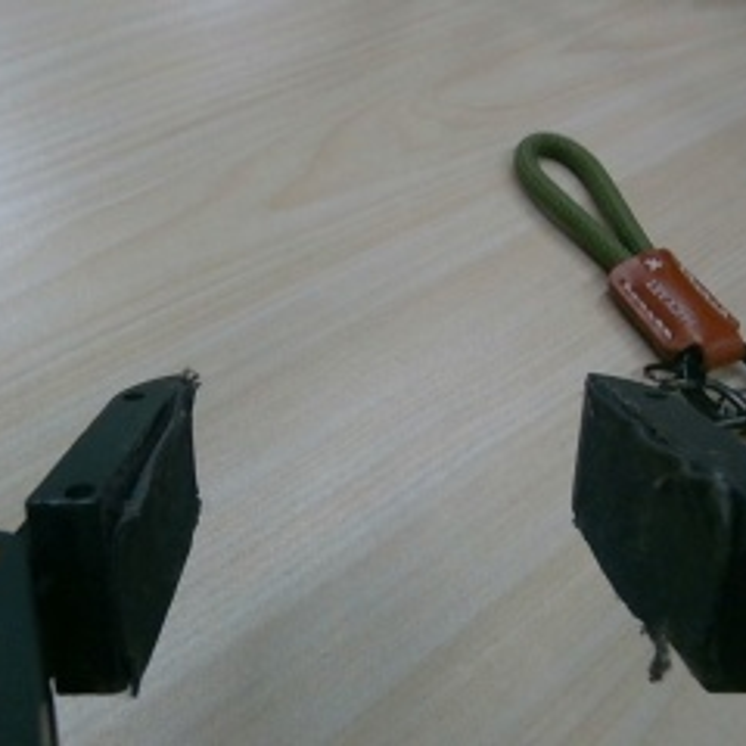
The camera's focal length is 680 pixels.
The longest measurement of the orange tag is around 4.1 cm.
